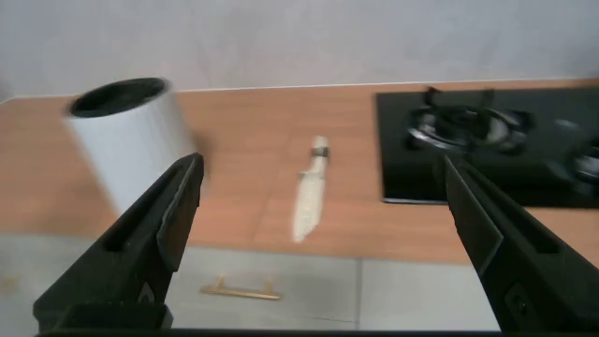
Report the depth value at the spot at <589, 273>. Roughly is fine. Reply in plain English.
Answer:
3 inches.
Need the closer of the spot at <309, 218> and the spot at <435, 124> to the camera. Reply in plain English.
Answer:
The spot at <309, 218> sits closer.
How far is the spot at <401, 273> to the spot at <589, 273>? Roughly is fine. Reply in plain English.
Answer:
I'd say 16 inches.
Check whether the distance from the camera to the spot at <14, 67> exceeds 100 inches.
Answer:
No
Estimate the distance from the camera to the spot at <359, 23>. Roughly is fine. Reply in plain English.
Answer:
31 inches from the camera.
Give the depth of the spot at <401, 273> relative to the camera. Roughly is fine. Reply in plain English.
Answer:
Roughly 17 inches from the viewpoint.
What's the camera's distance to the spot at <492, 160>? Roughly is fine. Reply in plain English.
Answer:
The depth is 21 inches.
